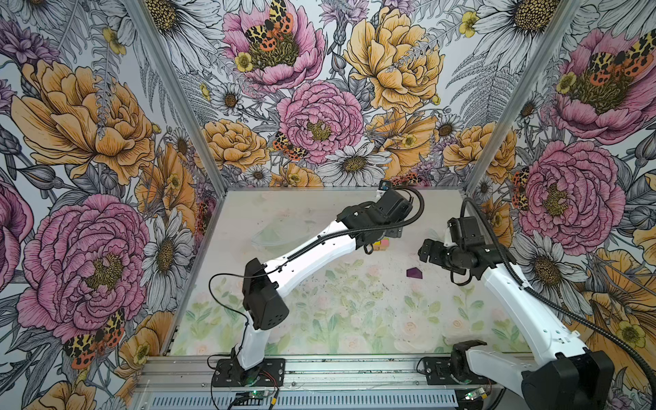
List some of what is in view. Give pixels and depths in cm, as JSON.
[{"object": "purple house-shaped block", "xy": [412, 272], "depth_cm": 96.2}]
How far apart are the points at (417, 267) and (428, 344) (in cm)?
25.9
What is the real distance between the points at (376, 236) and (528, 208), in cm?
68.1
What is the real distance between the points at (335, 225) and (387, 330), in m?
0.489
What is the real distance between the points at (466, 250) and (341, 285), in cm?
46.6
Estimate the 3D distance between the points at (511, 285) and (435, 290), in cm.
44.7
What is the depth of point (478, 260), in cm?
55.1
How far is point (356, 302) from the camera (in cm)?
89.2
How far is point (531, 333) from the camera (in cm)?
44.2
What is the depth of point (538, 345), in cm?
42.9
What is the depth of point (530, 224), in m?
0.897
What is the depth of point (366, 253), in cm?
64.2
